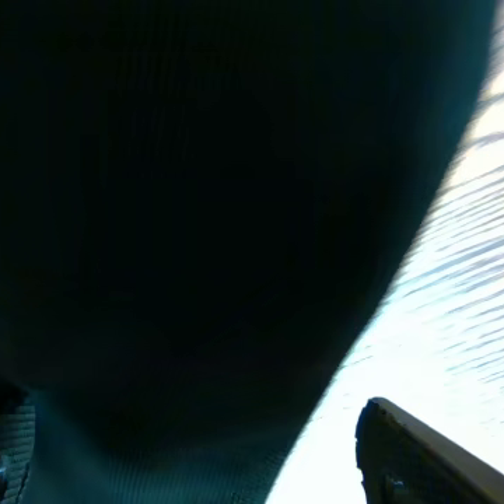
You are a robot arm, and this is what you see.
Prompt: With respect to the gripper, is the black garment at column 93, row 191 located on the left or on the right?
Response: left

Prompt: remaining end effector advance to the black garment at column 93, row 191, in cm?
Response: 3 centimetres

